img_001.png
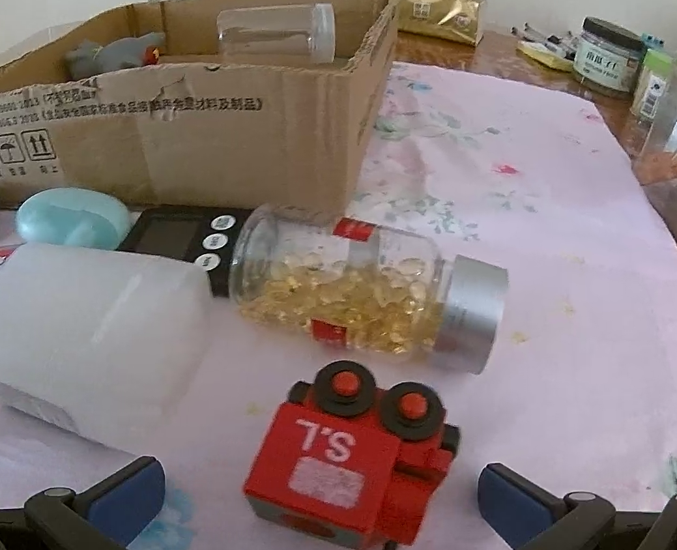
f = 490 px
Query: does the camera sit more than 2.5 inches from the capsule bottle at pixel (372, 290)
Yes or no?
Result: yes
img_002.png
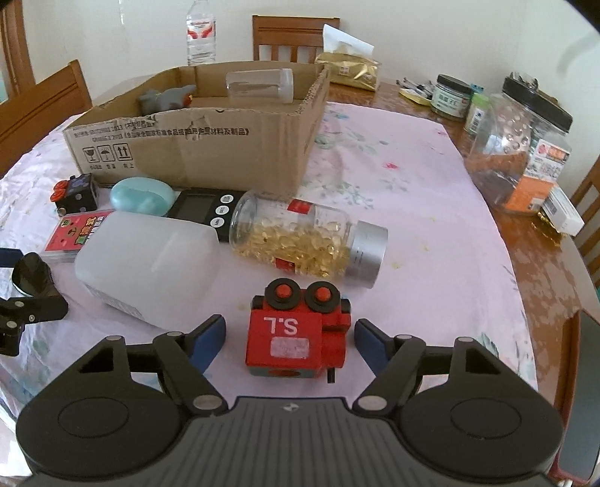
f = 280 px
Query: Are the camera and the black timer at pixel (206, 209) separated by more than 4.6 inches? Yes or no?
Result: yes
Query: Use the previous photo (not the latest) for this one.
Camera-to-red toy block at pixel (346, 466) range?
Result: 4.7 inches
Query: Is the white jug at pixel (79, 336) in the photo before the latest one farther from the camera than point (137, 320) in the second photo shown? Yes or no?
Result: no
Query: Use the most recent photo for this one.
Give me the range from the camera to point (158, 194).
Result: 8.0 inches
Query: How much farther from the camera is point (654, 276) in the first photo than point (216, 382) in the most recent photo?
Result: 3.5 inches
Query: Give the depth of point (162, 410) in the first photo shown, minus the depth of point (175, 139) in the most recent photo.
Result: -1.8 inches
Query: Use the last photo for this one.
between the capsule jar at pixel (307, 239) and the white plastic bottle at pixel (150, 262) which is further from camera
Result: the capsule jar
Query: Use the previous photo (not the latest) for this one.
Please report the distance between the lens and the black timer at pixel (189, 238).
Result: 8.5 inches
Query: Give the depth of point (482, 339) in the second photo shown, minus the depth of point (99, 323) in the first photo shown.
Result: 0.9 inches
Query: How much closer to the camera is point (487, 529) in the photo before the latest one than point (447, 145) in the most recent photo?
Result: 8.0 inches
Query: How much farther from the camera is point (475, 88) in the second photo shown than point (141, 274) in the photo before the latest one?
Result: 9.3 inches
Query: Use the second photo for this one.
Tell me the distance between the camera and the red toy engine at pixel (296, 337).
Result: 4.6 inches
